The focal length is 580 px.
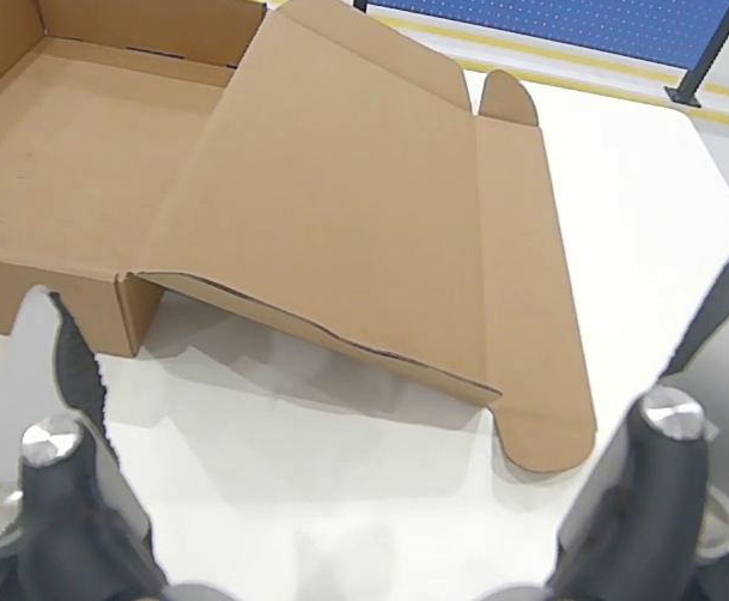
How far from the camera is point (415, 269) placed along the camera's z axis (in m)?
0.342

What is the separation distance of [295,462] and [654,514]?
0.789 ft

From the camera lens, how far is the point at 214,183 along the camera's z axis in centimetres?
31.9

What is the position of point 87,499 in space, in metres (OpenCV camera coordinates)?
(-0.036, 0.026, 0.076)

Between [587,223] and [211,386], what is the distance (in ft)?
1.024

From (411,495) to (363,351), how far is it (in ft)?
0.268

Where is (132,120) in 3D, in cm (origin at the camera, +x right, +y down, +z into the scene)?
(-18.4, -14.2, 44.3)

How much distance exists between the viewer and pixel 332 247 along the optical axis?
32.2 cm

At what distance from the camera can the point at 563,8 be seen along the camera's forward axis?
2197mm

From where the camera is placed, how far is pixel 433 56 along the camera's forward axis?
51.9 cm

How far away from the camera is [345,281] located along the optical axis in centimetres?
30.9

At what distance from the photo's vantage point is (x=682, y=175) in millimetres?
514

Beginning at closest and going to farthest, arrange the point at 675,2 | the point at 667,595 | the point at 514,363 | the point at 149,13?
the point at 667,595
the point at 514,363
the point at 149,13
the point at 675,2

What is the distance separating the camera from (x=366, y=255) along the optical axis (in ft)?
1.085

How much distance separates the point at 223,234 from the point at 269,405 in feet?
0.310

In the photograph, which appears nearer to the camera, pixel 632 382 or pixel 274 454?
pixel 274 454

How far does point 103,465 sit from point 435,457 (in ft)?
0.797

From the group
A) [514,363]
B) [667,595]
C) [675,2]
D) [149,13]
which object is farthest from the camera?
[675,2]

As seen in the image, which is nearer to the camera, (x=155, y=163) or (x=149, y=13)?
(x=155, y=163)

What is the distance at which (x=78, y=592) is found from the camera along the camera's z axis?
67 millimetres

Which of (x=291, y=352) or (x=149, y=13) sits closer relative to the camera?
(x=291, y=352)

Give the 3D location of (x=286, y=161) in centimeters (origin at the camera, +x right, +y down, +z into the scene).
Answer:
(-4.8, -8.6, 35.3)

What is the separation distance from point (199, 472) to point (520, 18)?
242.0cm
